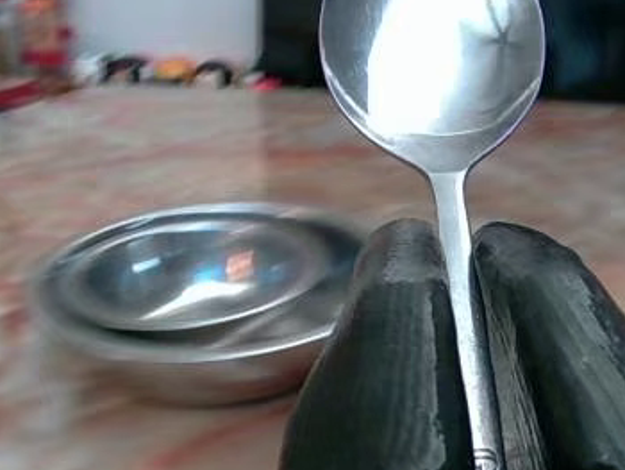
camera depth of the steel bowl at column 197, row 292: 37cm
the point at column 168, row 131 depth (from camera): 83cm
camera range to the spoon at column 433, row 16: 12cm
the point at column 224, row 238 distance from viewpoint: 38cm
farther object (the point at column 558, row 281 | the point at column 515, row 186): the point at column 515, row 186
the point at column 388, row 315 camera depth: 7cm
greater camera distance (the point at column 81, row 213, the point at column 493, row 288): the point at column 81, row 213
